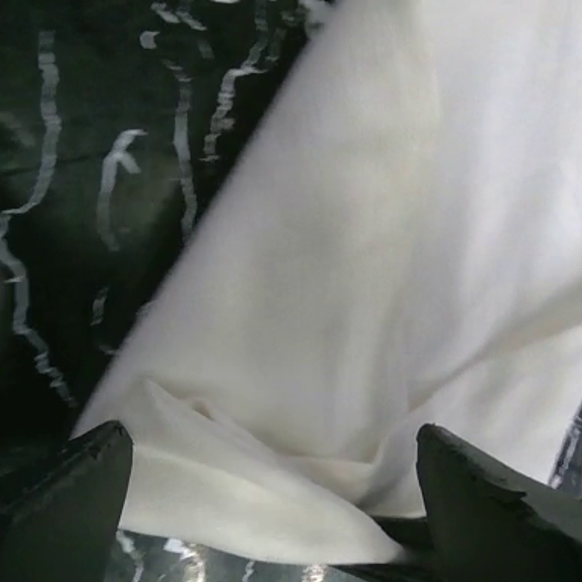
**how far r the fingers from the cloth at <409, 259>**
I estimate 9.0 cm.

